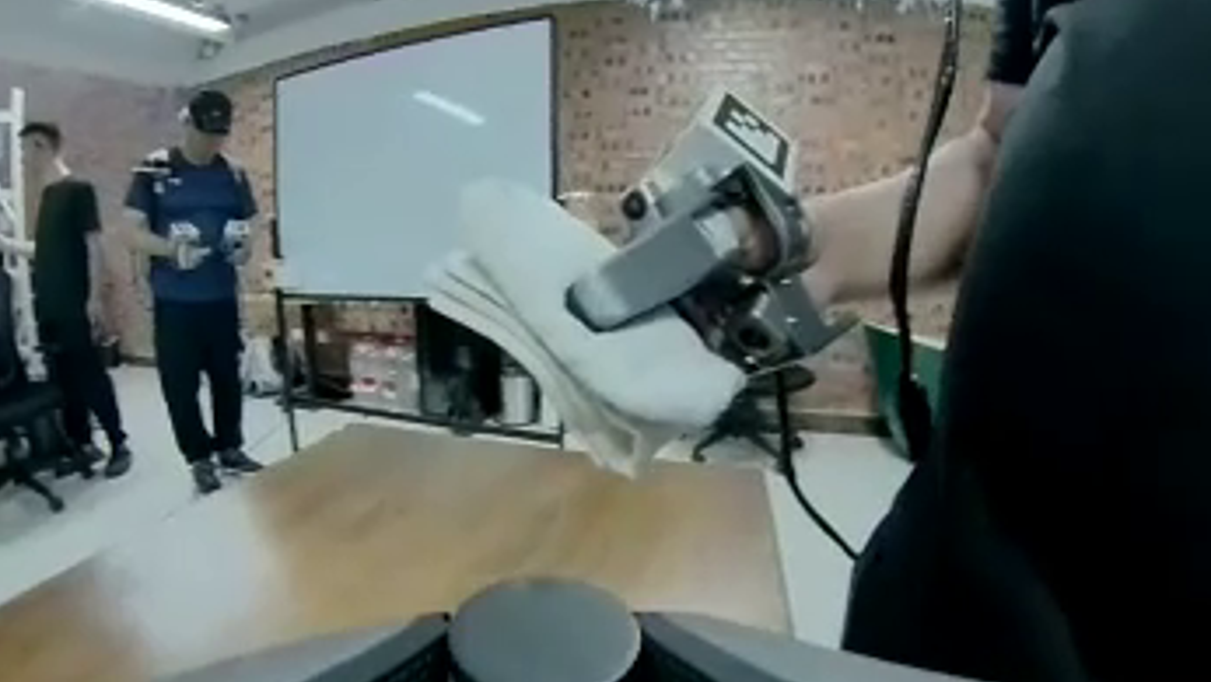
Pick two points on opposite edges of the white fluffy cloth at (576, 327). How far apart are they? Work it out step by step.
Physical size ≈ 14.2 cm
Edge pixels: (463, 219), (686, 431)
Size in the image = √((686 − 463)² + (431 − 219)²) = 308 px
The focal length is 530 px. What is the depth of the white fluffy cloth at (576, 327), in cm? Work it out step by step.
Depth = focal length × physical size ÷ size in the image = 530 × 14.2 ÷ 308 = 24.4 cm
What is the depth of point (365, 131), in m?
1.75
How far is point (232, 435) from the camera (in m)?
2.14
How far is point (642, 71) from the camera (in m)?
2.81
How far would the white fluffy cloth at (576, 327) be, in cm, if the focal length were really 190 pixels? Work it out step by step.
Depth = focal length × physical size ÷ size in the image = 190 × 14.2 ÷ 308 = 8.8 cm
